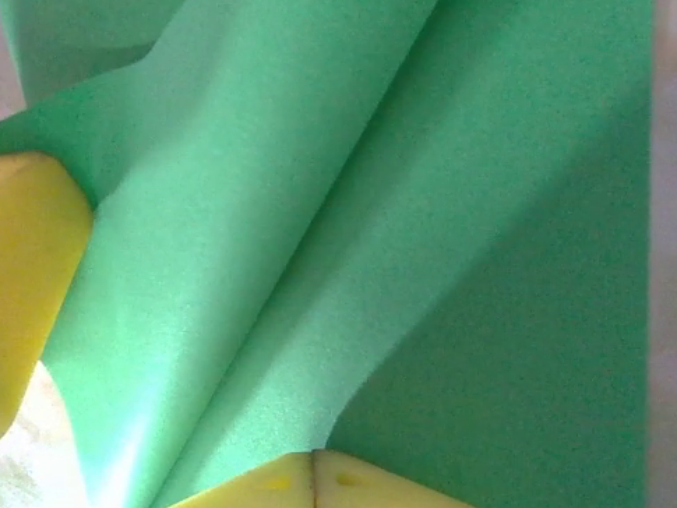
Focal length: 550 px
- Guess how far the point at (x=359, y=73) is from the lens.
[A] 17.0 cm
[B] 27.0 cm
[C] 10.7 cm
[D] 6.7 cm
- [D]
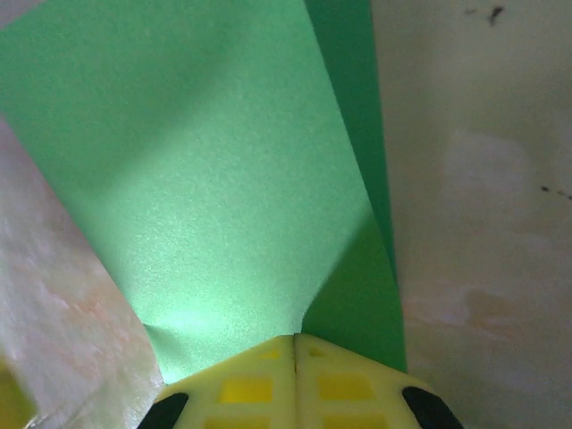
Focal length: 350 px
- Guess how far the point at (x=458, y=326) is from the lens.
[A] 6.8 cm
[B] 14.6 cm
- [A]
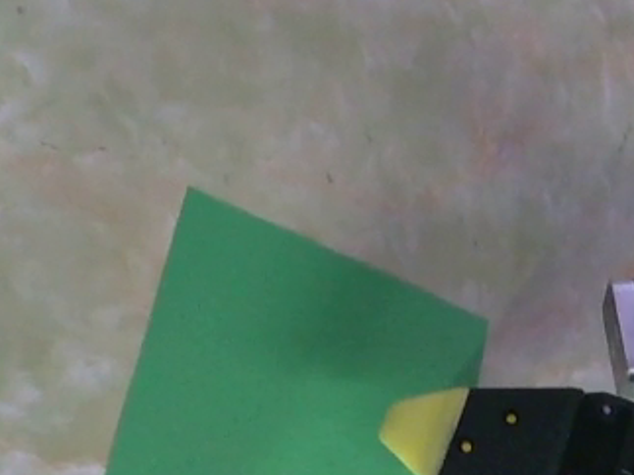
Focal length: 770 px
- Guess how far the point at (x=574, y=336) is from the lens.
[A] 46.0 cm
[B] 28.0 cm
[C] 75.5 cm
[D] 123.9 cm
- [A]
